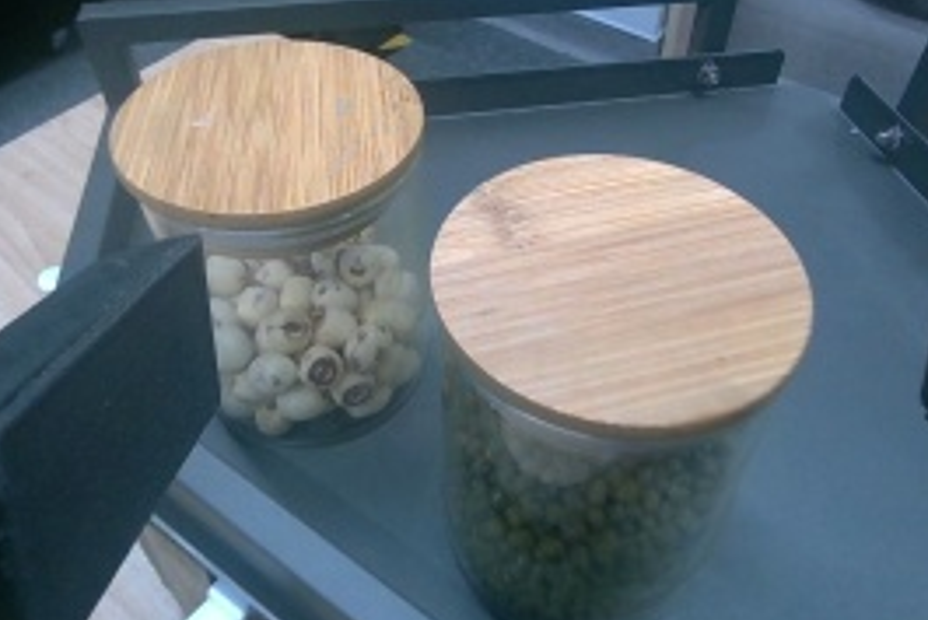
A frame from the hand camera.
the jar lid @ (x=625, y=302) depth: 11.8 cm.
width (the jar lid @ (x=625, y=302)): 5.9 cm.
